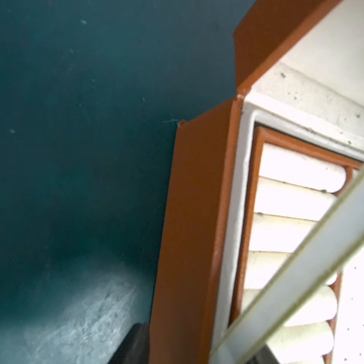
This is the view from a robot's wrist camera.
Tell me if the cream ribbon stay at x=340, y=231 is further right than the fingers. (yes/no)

Yes.

